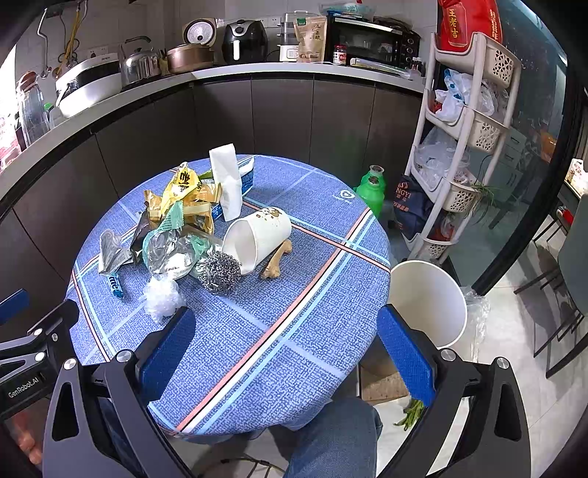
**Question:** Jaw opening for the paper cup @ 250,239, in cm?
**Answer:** 5.5

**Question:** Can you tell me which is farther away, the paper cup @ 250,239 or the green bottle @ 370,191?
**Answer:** green bottle

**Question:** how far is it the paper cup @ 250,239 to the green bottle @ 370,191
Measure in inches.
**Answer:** 31.5

